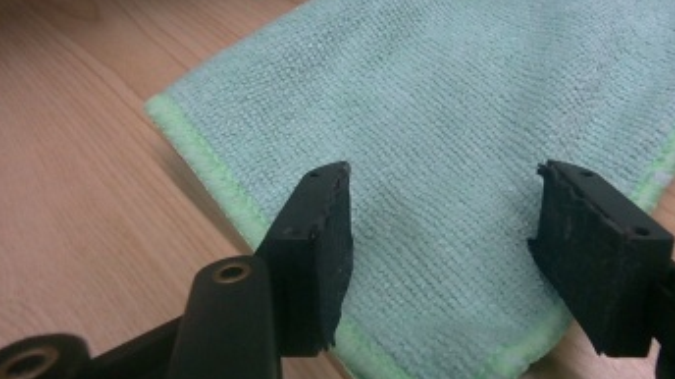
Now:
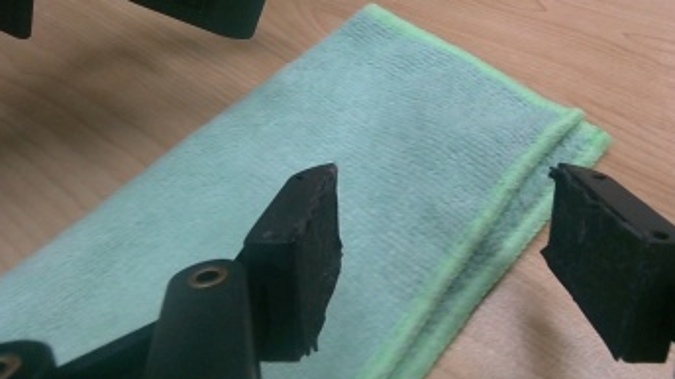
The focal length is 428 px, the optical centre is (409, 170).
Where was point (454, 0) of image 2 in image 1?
out of view
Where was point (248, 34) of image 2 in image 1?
moved
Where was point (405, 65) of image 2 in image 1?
out of view
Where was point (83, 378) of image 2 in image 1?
on the gripper
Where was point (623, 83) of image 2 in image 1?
out of view
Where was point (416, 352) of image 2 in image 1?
out of view
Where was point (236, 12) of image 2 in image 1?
moved
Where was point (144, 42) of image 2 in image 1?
out of view
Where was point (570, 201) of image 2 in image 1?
on the gripper
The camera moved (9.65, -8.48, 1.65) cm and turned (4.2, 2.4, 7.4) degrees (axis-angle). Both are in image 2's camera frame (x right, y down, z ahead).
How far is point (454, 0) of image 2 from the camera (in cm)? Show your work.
Match in image 1: out of view, so can't triangulate
Estimated depth: about 21.8 cm
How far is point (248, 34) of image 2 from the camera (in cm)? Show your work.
Match in image 1: it moved, so can't triangulate
Estimated depth: about 15.4 cm
